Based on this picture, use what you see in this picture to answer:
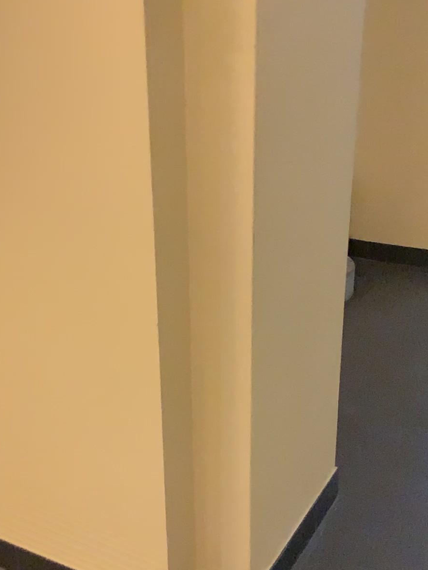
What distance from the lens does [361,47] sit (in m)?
3.60

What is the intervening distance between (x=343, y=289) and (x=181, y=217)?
35.1 inches

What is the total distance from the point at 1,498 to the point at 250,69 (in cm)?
117

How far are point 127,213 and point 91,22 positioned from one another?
0.33 m

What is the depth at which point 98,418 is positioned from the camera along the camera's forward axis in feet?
5.21

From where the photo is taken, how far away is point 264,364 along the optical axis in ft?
5.24

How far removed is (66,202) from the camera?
4.70 ft

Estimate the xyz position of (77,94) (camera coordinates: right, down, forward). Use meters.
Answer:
(-0.24, -0.33, 1.34)

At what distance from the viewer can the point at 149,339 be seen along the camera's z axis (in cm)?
146

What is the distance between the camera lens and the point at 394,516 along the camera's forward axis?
2128 millimetres

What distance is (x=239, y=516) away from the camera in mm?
1650

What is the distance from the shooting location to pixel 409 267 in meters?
3.91

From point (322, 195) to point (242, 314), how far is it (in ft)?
1.29

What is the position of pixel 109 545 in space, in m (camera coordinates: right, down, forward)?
(-0.24, 0.59, 1.71)

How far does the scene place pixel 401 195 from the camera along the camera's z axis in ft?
12.6

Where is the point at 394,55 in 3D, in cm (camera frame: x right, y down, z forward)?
(82, -105, 358)

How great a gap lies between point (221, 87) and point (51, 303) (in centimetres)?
55
